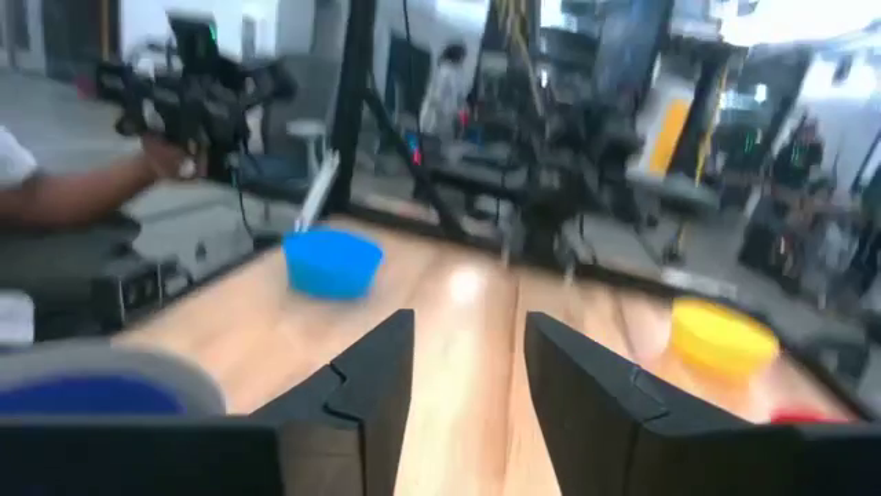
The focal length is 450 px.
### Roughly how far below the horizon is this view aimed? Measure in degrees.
20

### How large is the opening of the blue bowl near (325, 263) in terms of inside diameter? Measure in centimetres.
10.4

